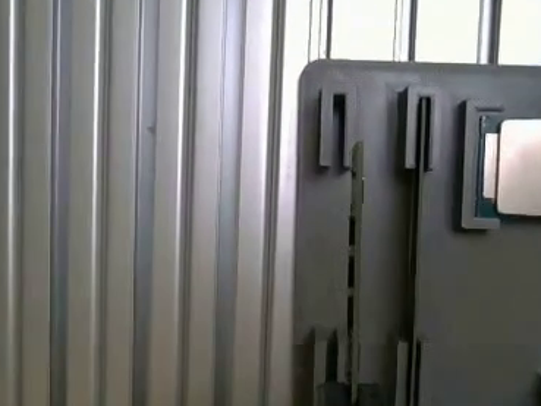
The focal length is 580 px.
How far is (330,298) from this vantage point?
26.6cm

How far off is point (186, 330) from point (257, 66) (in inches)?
5.07

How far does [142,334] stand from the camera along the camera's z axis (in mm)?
277

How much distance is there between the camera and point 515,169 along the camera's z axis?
0.814 feet

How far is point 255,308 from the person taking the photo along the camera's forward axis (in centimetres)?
27.4

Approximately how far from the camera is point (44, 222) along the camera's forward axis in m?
0.28

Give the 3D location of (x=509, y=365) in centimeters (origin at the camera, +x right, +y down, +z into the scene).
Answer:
(11.3, 7.7, 26.2)

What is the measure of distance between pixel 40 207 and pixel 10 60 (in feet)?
0.23

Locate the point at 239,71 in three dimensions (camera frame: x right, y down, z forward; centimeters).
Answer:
(-1.4, -6.1, 27.5)

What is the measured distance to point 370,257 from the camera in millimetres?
265

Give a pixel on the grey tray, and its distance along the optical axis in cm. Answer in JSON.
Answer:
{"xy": [509, 315], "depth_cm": 26.2}

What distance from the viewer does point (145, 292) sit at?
0.28 metres

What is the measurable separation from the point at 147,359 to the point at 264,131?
0.12 metres

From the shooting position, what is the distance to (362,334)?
265 millimetres

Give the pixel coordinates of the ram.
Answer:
(355, 261)

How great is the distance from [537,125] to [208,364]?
0.19 meters
